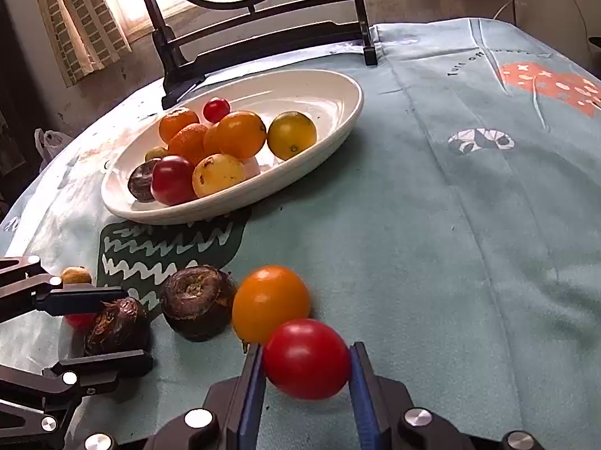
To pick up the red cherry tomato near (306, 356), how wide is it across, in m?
Probably around 0.030m.

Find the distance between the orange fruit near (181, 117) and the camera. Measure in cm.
32.5cm, roughly.

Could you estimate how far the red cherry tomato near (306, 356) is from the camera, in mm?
108mm.

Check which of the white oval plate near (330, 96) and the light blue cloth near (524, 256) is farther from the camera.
The white oval plate.

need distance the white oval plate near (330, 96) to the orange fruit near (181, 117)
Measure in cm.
Close to 15.8cm.

